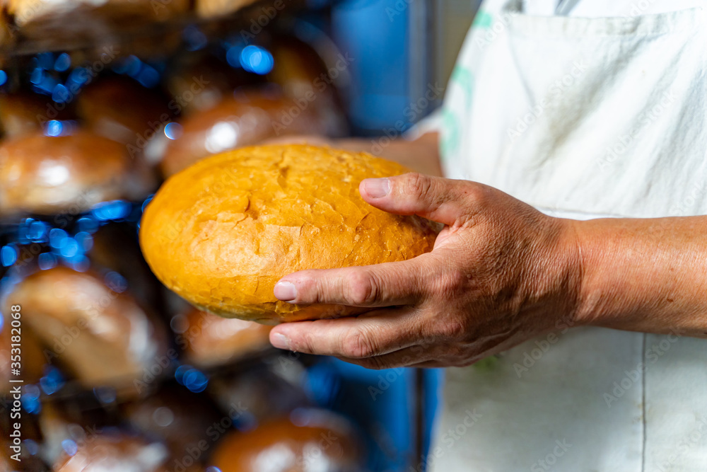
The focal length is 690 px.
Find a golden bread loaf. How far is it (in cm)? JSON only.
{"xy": [271, 227], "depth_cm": 42.0}
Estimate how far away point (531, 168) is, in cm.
49.5
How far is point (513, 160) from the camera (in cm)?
50.0
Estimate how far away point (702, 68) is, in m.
0.423
